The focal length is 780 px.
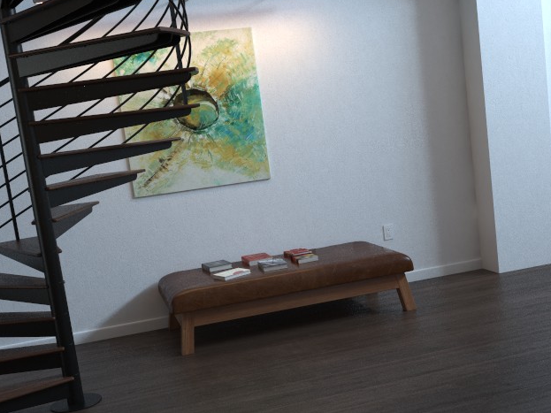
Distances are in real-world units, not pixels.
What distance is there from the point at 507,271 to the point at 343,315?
65.6 inches

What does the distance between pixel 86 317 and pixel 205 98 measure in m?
1.95

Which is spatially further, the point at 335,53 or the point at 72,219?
the point at 335,53

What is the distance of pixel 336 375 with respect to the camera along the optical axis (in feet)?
15.0

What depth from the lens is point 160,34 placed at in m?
4.13

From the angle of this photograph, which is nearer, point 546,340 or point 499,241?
point 546,340

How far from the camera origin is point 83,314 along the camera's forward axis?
6121mm

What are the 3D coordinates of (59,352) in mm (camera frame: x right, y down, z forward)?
(-1265, 858, 4625)

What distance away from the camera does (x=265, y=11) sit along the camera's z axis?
6.30m

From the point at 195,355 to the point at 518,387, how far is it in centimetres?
229

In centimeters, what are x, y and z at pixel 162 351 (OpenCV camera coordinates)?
(-81, 104, 559)

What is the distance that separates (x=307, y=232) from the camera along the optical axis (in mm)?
6511

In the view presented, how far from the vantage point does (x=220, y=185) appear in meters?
6.30

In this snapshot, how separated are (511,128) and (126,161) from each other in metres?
3.18

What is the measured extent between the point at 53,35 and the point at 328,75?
2.14 meters

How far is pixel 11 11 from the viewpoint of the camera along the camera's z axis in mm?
4426

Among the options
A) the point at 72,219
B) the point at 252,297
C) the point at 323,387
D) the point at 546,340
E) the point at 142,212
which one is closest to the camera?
the point at 323,387

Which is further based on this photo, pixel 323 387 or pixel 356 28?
pixel 356 28

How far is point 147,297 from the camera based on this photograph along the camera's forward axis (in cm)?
623

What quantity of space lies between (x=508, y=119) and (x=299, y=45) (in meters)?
1.85

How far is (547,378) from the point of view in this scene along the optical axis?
4.05m

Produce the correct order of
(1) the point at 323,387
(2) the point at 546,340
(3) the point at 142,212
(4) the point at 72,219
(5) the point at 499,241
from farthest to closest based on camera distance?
(5) the point at 499,241
(3) the point at 142,212
(4) the point at 72,219
(2) the point at 546,340
(1) the point at 323,387

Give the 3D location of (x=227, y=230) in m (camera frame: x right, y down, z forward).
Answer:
(-0.38, 0.19, 6.35)
